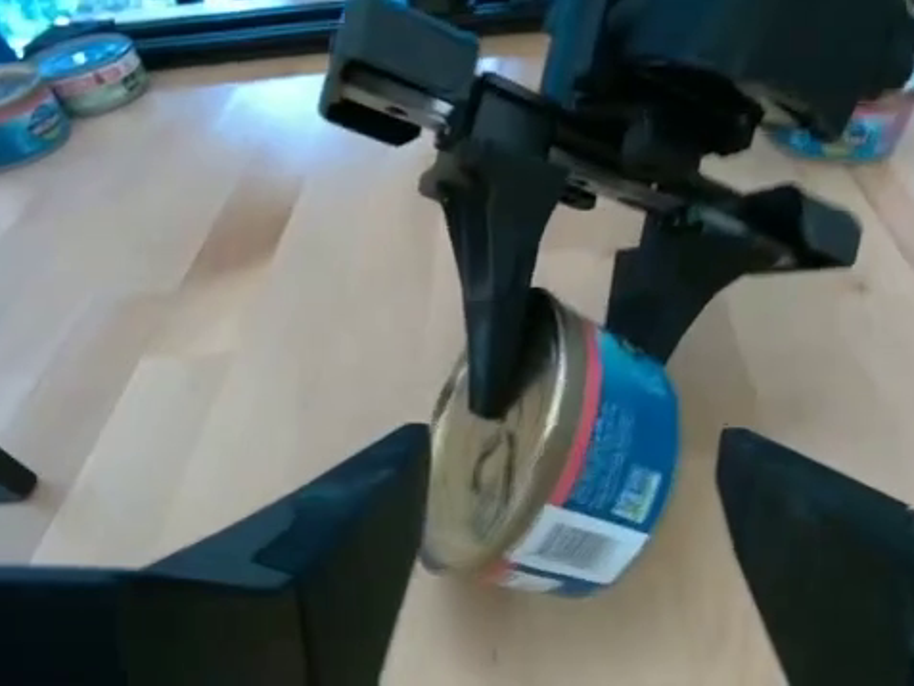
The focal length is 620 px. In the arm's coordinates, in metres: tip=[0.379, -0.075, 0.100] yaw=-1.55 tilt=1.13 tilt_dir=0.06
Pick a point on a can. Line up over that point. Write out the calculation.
Can: at (554, 476)
Spot straight below the gripper: (585, 666)
Offset right in the image ≈ -0.005 m
Offset up in the image ≈ 0.019 m
Image right, in the arm's axes = (cos(yaw), sin(yaw)) = (cos(-1.55), sin(-1.55)) = (0.021, -1.000)
Image up, in the arm's axes = (-sin(yaw), cos(yaw)) = (1.000, 0.021)
Move = offset right × image right + offset up × image up = -0.005 × (0.021, -1.000) + 0.019 × (1.000, 0.021) = (0.019, 0.005) m
New position = tip + move = (0.379, -0.075) + (0.019, 0.005) = (0.398, -0.070) m
Distance to move = √(0.019² + 0.005²) = 0.01965 m
Lined up before the move (within 0.02 m)? 0.01965 < 0.02, so yes
